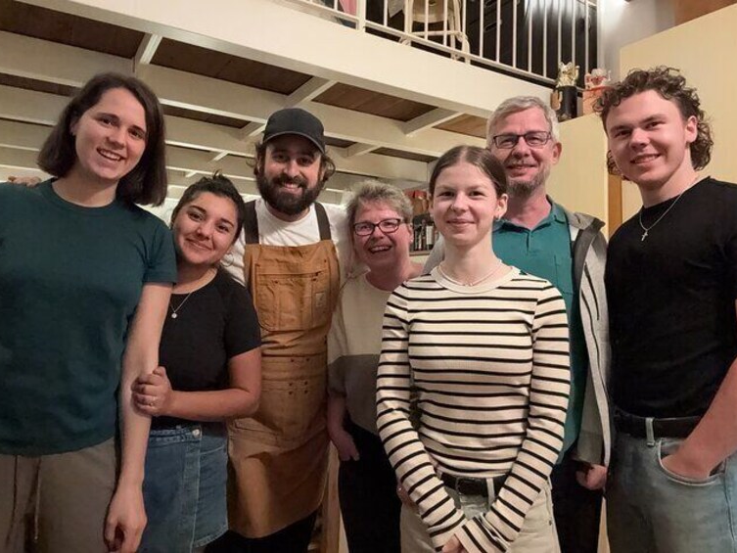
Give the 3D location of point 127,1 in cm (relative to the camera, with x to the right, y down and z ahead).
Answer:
(-95, -109, 218)

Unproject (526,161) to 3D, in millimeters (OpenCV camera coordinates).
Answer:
(386, -283, 1365)

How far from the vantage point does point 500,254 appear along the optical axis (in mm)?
1321

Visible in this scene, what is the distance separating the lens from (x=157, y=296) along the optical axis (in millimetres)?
1101

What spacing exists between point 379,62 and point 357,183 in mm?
1455

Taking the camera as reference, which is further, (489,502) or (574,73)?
(574,73)

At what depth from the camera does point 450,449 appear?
41.5 inches

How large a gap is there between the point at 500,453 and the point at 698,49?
7.22 ft

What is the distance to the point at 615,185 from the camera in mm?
2664

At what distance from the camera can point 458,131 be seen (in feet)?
14.3

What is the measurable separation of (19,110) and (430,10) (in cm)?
270

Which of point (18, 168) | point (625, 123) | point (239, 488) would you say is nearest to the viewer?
point (625, 123)

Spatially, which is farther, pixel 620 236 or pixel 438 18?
pixel 438 18

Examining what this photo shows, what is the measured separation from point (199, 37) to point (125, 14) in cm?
30

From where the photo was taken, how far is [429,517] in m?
1.01

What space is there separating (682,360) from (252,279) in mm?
1015

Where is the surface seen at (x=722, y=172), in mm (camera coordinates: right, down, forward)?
(1420, -416, 2241)

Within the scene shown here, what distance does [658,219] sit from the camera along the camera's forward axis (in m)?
1.16

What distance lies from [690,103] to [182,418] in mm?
1279

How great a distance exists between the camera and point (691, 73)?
7.86 ft

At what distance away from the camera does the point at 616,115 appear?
1.21 m

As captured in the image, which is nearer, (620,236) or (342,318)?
(620,236)

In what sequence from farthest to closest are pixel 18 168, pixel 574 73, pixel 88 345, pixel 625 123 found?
pixel 18 168 → pixel 574 73 → pixel 625 123 → pixel 88 345
